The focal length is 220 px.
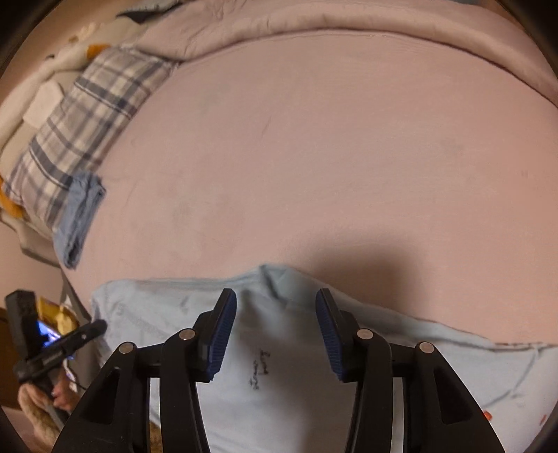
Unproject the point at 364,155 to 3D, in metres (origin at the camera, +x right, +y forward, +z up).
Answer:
(0.076, 0.168, 0.074)

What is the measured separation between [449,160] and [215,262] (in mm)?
230

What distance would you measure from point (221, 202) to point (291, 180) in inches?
2.78

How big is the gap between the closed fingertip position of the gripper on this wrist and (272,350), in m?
0.039

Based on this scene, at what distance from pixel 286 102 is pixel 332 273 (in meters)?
0.210

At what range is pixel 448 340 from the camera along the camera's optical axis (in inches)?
3.87

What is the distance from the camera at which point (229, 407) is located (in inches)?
5.02

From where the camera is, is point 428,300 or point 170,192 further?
point 170,192

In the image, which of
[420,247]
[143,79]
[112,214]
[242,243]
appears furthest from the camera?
[143,79]

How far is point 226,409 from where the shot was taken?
12.7 centimetres

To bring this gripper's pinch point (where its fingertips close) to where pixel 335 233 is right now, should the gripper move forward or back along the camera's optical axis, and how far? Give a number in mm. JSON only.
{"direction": "forward", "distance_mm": 25}

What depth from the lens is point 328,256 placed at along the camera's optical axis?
0.494 ft

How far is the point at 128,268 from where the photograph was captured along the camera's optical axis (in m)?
0.229

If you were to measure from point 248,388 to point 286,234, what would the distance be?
0.122 m

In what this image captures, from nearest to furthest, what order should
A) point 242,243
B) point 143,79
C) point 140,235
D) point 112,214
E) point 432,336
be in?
point 432,336 < point 242,243 < point 140,235 < point 112,214 < point 143,79

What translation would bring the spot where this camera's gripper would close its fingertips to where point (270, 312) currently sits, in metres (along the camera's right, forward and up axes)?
(-0.006, 0.013, -0.013)

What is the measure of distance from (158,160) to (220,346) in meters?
0.315

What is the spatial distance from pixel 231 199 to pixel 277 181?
0.048 m

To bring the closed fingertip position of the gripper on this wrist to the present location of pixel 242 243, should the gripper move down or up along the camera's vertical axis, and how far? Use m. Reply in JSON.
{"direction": "up", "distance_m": 0.033}

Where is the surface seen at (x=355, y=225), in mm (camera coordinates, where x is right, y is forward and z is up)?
(57, 151, 11)

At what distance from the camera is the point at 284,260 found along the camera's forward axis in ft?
0.526

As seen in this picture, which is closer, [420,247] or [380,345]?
[380,345]

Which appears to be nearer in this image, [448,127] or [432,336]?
[432,336]

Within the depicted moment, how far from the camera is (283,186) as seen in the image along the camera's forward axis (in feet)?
0.606

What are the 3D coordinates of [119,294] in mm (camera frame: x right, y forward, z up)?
(-200, 209, -69)

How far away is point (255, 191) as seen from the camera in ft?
0.635

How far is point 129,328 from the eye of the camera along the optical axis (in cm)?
18.6
